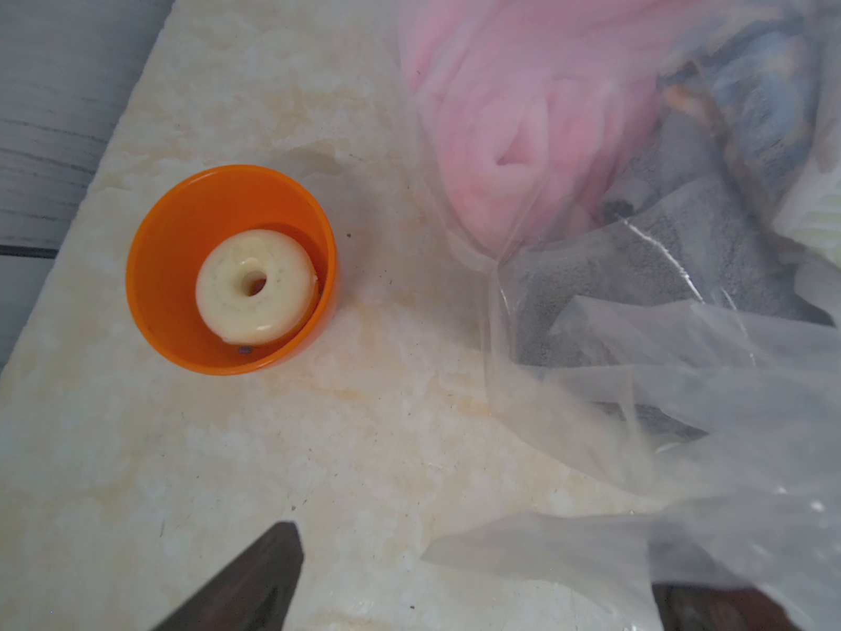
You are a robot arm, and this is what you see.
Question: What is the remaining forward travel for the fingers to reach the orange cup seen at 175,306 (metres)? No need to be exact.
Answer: 0.13 metres.

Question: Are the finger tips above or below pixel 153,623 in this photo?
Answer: Above.

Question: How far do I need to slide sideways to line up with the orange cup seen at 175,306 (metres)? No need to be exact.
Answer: Left: 0.16 metres.

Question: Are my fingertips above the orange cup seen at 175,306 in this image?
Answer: No.

